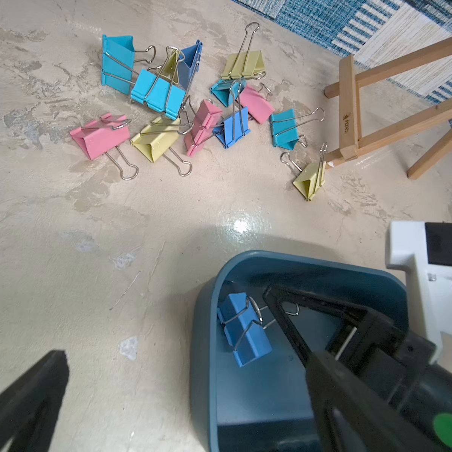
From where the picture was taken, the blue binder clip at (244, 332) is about 22 centimetres away.
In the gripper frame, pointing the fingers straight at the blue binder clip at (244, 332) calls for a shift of 5 centimetres to the right and 9 centimetres down.
